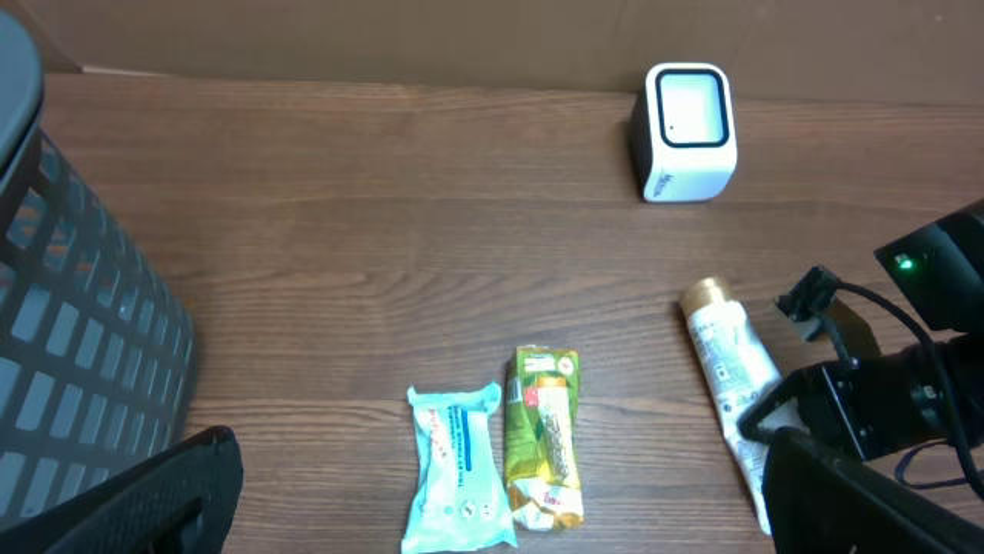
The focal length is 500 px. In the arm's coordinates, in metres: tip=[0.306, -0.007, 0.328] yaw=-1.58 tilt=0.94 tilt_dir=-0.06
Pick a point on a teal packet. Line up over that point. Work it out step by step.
Teal packet: at (458, 522)
Spot straight below the gripper: (458, 516)
Error right in the picture ≈ 0.000 m
Error up in the picture ≈ -0.004 m
Picture right, in the arm's axes = (cos(yaw), sin(yaw)) = (cos(-1.58), sin(-1.58)) = (-0.009, -1.000)
Picture up, in the arm's axes = (-sin(yaw), cos(yaw)) = (1.000, -0.009)
Move = error right × picture right + error up × picture up = 0.000 × (-0.009, -1.000) + (-0.004) × (1.000, -0.009) = (-0.004, 0.000) m
New position = tip + move = (0.306, -0.007) + (-0.004, 0.000) = (0.302, -0.007) m
Length of the move = √((-0.004)² + 0.000²) = 0.004 m
Lined up before the move (within 0.02 m)? 0.004 < 0.02, so yes
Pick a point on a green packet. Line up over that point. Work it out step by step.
Green packet: at (545, 370)
Spot straight below the gripper: (458, 516)
Error right in the picture ≈ 0.063 m
Error up in the picture ≈ 0.107 m
Picture right, in the arm's axes = (cos(yaw), sin(yaw)) = (cos(-1.58), sin(-1.58)) = (-0.009, -1.000)
Picture up, in the arm's axes = (-sin(yaw), cos(yaw)) = (1.000, -0.009)
Move = error right × picture right + error up × picture up = 0.063 × (-0.009, -1.000) + 0.107 × (1.000, -0.009) = (0.106, -0.064) m
New position = tip + move = (0.306, -0.007) + (0.106, -0.064) = (0.412, -0.071) m
Length of the move = √(0.106² + (-0.064)²) = 0.124 m
Lined up before the move (within 0.02 m)? 0.124 ≥ 0.02, so no
